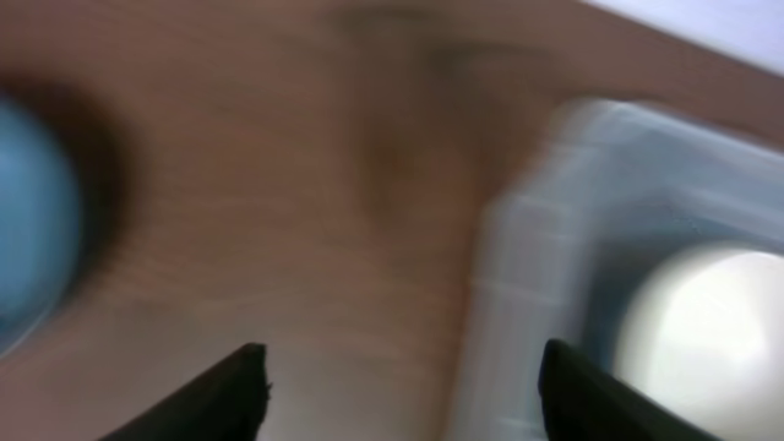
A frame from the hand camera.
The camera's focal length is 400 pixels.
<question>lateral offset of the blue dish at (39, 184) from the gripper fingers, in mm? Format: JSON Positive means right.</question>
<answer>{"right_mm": -247}</answer>
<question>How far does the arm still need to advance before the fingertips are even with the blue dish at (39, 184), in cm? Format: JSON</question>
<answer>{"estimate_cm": 18.5}</answer>
